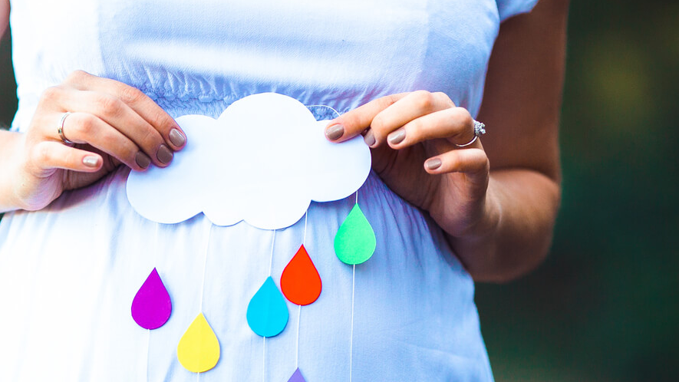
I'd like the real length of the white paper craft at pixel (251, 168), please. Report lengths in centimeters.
~19.0 cm
